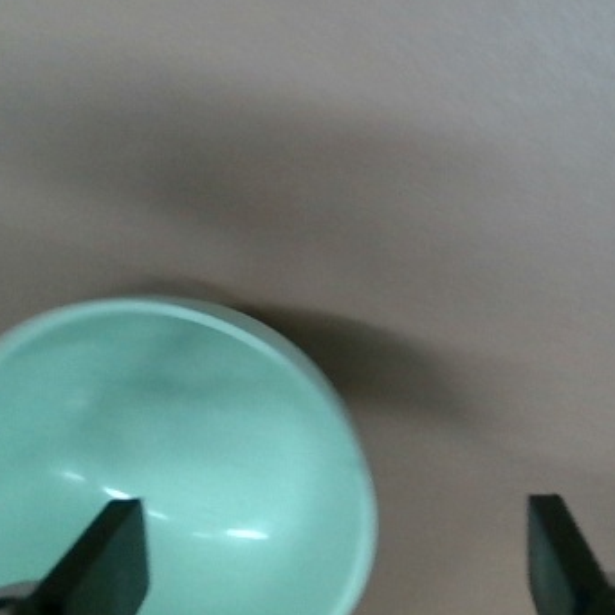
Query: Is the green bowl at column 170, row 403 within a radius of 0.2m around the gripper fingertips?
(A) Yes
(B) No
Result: (A) Yes
